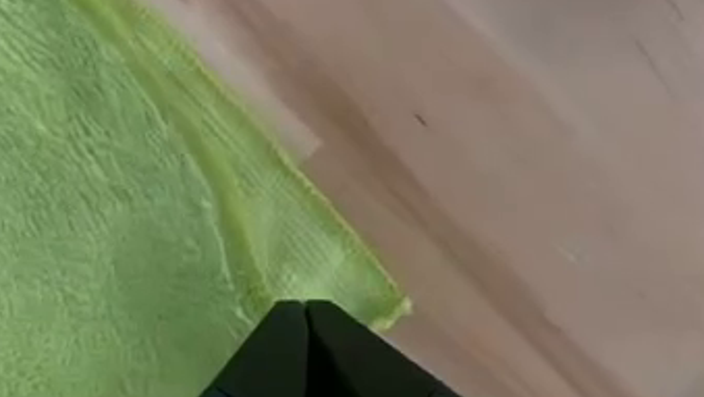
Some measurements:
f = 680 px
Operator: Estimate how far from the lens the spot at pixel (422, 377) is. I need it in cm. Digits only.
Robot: 7.9
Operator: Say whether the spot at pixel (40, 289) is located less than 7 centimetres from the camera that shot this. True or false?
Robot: false
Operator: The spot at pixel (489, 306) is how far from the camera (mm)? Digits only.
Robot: 172
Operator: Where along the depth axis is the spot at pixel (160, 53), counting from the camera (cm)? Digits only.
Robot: 16.0
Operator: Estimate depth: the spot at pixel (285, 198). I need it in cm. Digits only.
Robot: 16.5
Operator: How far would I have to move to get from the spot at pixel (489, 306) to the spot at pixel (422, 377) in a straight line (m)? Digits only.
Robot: 0.096
